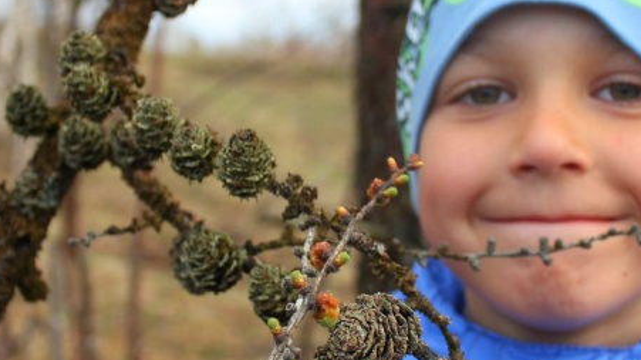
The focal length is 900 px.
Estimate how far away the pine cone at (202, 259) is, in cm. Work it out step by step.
Edge pixels: (171, 259), (243, 259)
True size ≈ 2.2 cm
Size in the image = 243 - 171 = 72 px
Distance from the camera = focal length · true size / size in the image = 900 · 2.2 / 72 = 27.5 cm
